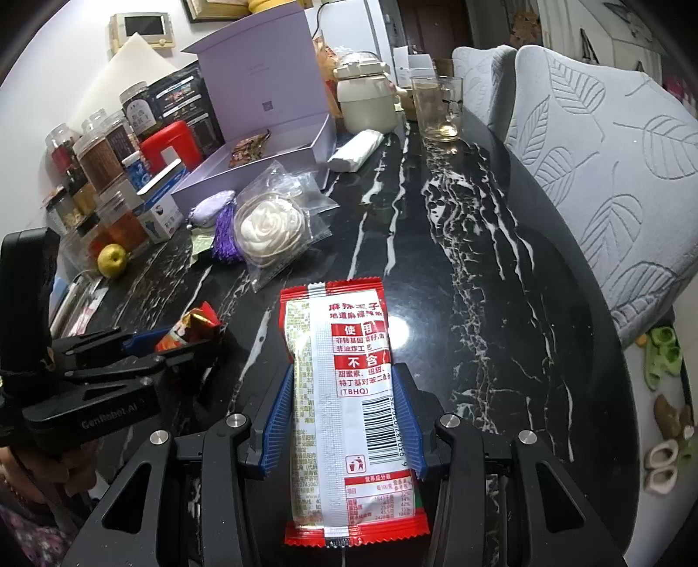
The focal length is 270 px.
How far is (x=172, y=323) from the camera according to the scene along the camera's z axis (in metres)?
0.22

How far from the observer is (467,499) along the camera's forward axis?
0.147ft

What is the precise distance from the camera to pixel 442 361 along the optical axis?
0.477ft

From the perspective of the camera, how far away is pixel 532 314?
149 millimetres

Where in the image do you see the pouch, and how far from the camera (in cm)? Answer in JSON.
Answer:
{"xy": [199, 325], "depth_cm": 16.4}

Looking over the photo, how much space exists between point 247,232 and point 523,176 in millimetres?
334

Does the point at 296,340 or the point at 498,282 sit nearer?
the point at 296,340

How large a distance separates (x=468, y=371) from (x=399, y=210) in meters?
0.17

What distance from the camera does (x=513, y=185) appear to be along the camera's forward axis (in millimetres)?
250

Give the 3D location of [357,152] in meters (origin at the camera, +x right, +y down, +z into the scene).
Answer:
(0.018, -0.198, 0.329)

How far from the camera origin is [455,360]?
14.4 centimetres

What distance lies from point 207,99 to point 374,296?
0.56 metres

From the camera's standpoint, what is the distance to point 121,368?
10.5 centimetres

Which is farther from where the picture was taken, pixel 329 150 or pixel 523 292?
pixel 329 150

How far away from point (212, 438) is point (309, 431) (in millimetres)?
44

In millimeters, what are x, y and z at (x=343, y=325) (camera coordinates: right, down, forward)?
(0, 14, 132)

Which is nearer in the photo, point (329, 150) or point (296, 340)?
point (296, 340)

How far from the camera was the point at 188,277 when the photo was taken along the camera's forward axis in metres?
0.26
